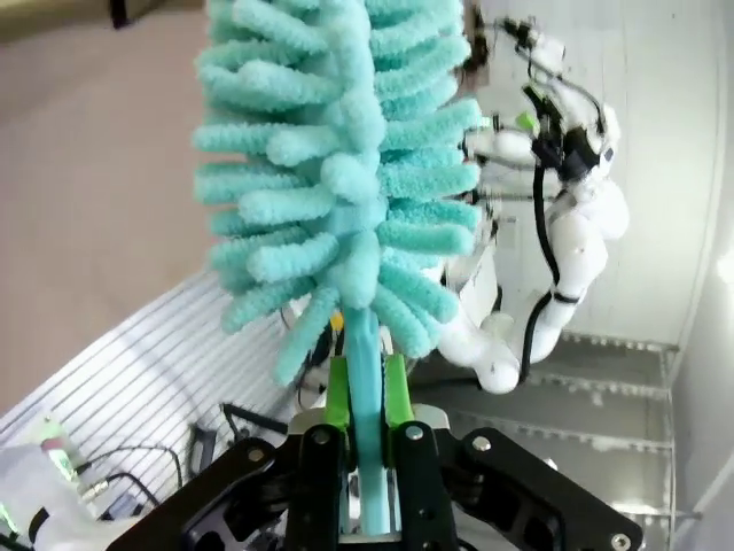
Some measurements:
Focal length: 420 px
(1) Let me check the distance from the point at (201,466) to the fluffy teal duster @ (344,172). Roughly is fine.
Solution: 3ft.
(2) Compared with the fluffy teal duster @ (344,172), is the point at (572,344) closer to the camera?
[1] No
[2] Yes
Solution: [1]
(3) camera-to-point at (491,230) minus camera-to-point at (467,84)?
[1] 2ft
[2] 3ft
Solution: [1]
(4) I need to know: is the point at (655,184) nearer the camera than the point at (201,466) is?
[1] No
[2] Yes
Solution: [1]
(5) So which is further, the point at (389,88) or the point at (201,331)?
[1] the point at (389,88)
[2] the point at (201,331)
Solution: [2]
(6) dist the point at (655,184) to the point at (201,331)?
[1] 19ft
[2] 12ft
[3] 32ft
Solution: [2]
